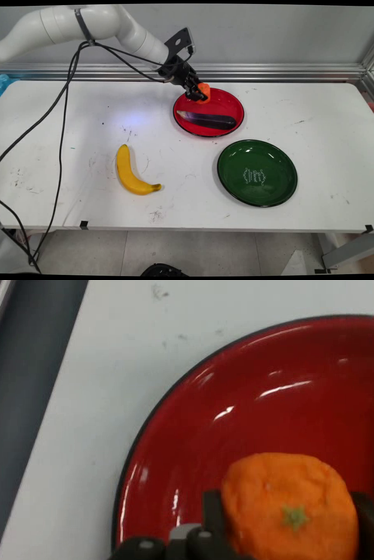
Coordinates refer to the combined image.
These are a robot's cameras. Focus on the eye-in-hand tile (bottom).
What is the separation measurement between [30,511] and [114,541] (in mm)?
80

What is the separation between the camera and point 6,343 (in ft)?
1.294

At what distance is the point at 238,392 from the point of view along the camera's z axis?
0.996 feet

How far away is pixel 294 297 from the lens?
0.343 m

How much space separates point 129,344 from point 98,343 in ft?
0.076

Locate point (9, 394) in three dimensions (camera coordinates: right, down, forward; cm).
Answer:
(-13.1, -1.9, 37.4)

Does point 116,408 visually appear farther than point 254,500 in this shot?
Yes

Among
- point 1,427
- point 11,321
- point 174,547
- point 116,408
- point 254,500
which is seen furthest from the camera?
point 11,321

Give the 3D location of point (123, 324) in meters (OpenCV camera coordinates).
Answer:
(-0.045, -0.068, 0.359)

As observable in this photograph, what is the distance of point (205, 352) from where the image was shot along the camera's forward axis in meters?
0.338

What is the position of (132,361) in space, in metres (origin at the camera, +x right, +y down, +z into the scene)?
(-0.037, -0.040, 0.345)

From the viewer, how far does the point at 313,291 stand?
343 millimetres

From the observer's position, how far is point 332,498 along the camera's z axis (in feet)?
0.513

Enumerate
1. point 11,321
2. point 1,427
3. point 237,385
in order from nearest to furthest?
1. point 237,385
2. point 1,427
3. point 11,321

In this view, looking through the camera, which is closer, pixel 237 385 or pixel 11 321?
pixel 237 385

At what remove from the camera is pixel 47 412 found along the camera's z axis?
340 millimetres

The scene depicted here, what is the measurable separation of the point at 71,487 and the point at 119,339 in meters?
0.111

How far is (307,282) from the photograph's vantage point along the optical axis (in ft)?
1.139

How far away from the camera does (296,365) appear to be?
304 millimetres

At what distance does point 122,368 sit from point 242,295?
0.099m

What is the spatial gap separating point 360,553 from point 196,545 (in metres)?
0.059

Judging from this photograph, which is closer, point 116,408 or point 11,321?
point 116,408

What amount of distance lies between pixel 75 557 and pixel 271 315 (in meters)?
0.201
